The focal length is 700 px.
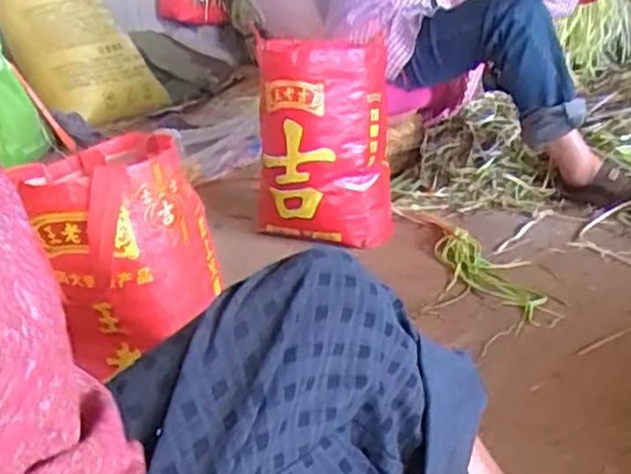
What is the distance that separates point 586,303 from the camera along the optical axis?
1.143 meters

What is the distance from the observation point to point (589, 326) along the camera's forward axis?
1085 millimetres

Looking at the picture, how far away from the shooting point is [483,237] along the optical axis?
1399 mm

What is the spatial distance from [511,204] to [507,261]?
260 mm

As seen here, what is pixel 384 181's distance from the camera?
1.416 metres

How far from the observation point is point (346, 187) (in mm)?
1377

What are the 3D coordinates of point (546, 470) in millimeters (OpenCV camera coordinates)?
(271, 274, 820)

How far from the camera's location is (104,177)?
2.257 ft

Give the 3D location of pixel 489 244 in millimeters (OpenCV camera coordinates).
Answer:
(339, 15, 1368)

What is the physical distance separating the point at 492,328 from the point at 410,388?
633 millimetres

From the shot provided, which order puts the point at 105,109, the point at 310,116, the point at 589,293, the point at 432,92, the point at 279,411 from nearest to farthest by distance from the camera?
the point at 279,411
the point at 589,293
the point at 310,116
the point at 432,92
the point at 105,109

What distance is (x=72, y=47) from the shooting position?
2376 mm

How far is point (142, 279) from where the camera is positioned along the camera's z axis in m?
0.738

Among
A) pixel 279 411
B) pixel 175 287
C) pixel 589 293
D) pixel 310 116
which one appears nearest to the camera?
pixel 279 411

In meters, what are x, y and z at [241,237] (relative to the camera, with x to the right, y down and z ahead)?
(-0.157, 0.001, 1.503)

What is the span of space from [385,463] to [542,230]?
1032mm

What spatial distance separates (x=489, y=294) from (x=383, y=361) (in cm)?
77.0

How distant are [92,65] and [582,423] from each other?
6.630 ft

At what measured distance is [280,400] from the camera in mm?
421

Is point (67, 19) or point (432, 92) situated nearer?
point (432, 92)

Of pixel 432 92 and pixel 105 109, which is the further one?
pixel 105 109

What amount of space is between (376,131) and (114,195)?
2.488 ft
